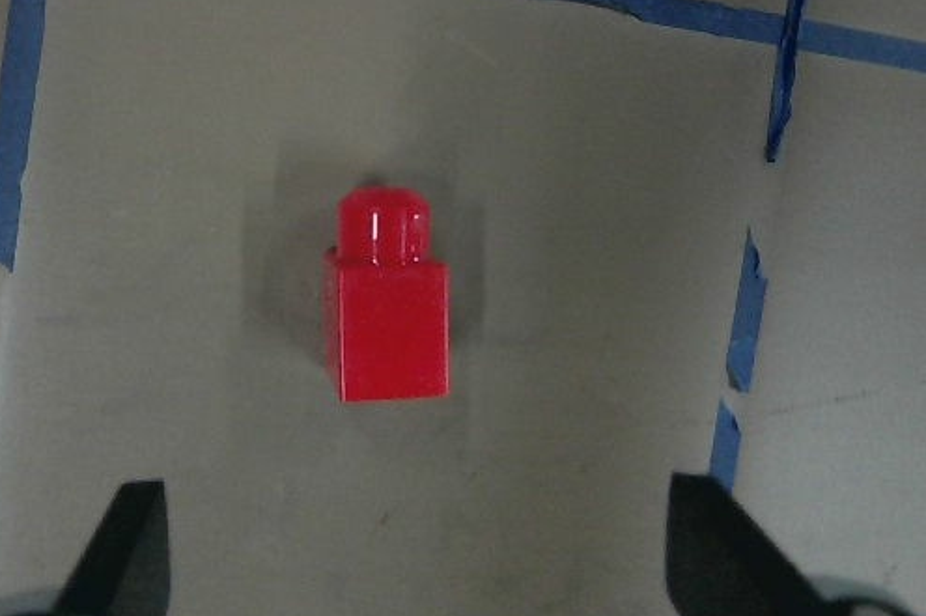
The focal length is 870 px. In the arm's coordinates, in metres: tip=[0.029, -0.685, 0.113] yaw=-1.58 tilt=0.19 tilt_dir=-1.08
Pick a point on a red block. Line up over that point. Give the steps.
Red block: at (385, 282)
Going straight down, the gripper lands at: (348, 397)
Error right in the image: about 0.011 m
Error up in the image: about 0.031 m
Image right, in the arm's axes = (cos(yaw), sin(yaw)) = (cos(-1.58), sin(-1.58)) = (-0.009, -1.000)
Image up, in the arm's axes = (-sin(yaw), cos(yaw)) = (1.000, -0.009)
Move = error right * image right + error up * image up = 0.011 * (-0.009, -1.000) + 0.031 * (1.000, -0.009) = (0.031, -0.011) m
New position = tip + move = (0.029, -0.685) + (0.031, -0.011) = (0.060, -0.696) m
Length of the move = sqrt(0.031^2 + (-0.011)^2) = 0.033 m
Lined up before the move (within 0.02 m)? 0.033 >= 0.02, so no
